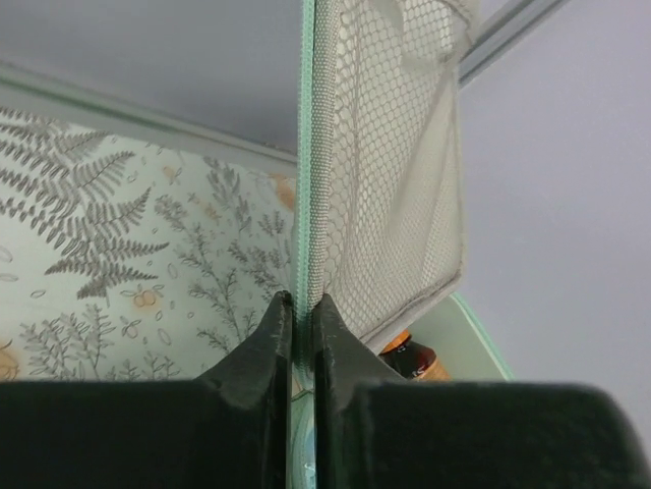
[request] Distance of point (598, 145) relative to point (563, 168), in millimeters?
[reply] 36 millimeters
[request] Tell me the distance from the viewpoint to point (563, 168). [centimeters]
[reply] 45.1 centimeters
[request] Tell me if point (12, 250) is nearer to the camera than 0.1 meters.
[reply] no
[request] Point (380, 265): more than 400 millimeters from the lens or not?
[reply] no
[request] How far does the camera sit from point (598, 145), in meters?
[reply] 0.432 meters
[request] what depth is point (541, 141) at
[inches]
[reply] 18.3 inches
